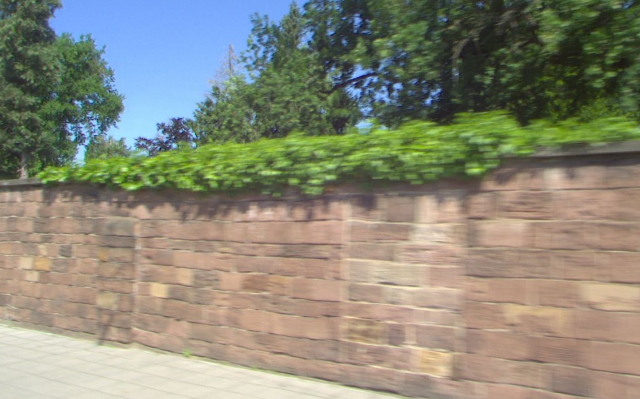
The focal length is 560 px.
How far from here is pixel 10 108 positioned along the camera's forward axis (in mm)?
19003

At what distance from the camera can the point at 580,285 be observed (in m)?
3.86

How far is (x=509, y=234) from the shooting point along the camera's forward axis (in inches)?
164

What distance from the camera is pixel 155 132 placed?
218 ft

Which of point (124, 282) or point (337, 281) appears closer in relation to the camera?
point (337, 281)

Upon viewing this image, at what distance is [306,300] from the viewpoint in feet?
16.8

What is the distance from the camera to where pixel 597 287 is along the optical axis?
3791 mm

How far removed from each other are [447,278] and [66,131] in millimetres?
51336

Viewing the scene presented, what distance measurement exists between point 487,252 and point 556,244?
1.64 ft

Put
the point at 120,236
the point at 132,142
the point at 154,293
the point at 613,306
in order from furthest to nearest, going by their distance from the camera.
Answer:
1. the point at 132,142
2. the point at 120,236
3. the point at 154,293
4. the point at 613,306

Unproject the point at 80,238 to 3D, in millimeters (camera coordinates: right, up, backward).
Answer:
(-2923, -459, -6981)

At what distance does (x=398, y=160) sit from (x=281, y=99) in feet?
34.7

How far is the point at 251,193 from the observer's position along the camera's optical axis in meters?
5.61

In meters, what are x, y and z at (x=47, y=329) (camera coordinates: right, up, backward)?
(-3.55, -1.64, -7.44)

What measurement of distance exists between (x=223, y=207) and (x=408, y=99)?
6.71 meters

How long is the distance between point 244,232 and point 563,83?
6957 mm

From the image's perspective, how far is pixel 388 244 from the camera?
4.75 meters

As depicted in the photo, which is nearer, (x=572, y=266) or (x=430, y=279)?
(x=572, y=266)

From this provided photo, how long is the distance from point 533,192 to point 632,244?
2.42 feet

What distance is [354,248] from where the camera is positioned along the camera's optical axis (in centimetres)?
491

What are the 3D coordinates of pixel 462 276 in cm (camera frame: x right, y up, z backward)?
(112, -58, -434)

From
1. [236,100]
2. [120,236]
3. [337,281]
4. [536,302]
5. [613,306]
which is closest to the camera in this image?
[613,306]

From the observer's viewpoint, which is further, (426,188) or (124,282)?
(124,282)
